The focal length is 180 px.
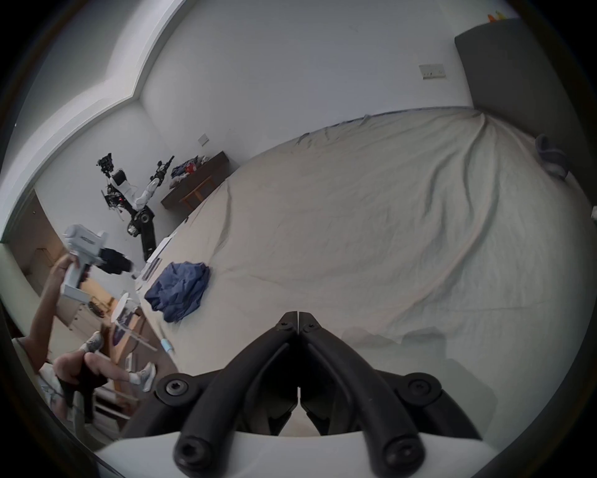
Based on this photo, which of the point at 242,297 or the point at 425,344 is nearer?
the point at 425,344

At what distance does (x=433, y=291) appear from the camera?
0.550 ft

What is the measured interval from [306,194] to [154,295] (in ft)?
1.683

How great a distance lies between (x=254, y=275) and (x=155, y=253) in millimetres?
1000

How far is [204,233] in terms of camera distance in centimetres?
64.9

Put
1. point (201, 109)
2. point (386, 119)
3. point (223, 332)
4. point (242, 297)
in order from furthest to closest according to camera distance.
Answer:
point (201, 109)
point (386, 119)
point (242, 297)
point (223, 332)

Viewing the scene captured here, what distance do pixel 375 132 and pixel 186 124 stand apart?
201.8cm

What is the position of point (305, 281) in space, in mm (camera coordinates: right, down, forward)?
(11, 66, 274)

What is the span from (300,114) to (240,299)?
1361 millimetres

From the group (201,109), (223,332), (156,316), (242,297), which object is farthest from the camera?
(201,109)

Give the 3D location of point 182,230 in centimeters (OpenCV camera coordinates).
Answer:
(-70.6, -5.3, 92.0)

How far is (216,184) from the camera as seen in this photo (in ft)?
5.682

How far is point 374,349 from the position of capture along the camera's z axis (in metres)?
0.159

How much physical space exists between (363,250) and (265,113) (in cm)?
147.2

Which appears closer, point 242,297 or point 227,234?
point 242,297

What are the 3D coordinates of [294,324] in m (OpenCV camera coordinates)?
(-0.002, 0.047, 0.090)

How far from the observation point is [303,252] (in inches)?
12.76

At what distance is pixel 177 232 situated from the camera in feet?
3.122

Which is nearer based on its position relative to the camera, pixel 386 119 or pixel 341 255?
pixel 341 255

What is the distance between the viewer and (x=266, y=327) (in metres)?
0.242

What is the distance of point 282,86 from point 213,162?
102.1 centimetres

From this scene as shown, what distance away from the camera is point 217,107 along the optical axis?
4.138ft

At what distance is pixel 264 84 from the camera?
3.320ft
